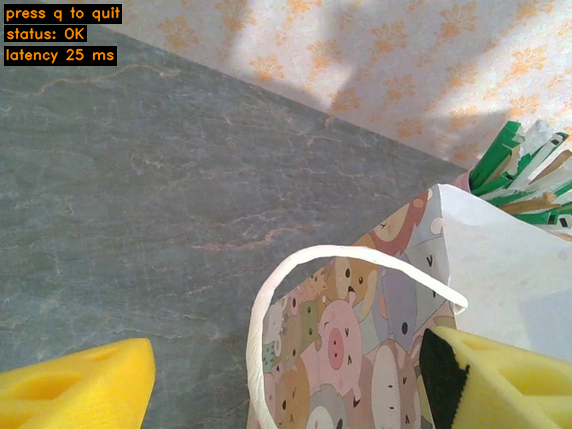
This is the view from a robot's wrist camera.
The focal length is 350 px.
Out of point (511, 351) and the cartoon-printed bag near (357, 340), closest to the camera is point (511, 351).
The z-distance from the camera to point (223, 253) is 41.3 cm.
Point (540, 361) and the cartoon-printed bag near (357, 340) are 15.2 cm apart.
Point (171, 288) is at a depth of 36.9 cm.
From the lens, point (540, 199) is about 34.3 cm away.
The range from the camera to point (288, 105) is 59.5 cm.
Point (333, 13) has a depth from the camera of 48.6 cm.
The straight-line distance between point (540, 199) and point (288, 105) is 39.0 cm.
